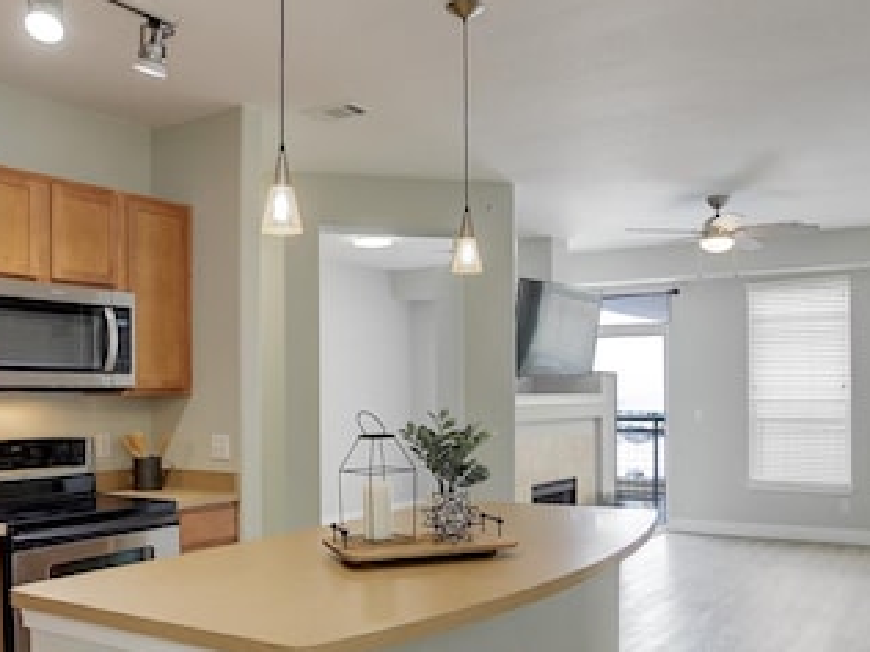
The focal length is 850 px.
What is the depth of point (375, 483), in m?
2.46
